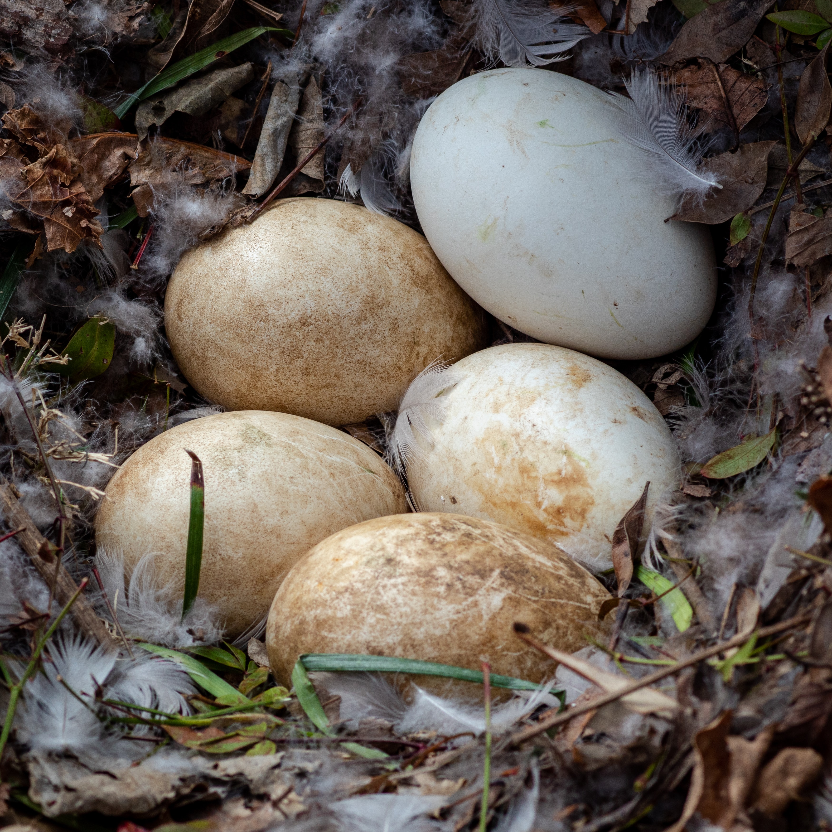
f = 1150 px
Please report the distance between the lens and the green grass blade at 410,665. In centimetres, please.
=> 25.7 cm
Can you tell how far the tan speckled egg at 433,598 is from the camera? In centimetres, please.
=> 26.5 cm
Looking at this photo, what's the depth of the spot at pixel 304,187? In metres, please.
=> 0.359 m
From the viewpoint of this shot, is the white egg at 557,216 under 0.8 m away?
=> Yes
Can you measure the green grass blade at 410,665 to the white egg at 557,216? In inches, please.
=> 5.1 in
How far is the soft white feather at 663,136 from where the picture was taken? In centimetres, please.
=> 32.4 cm
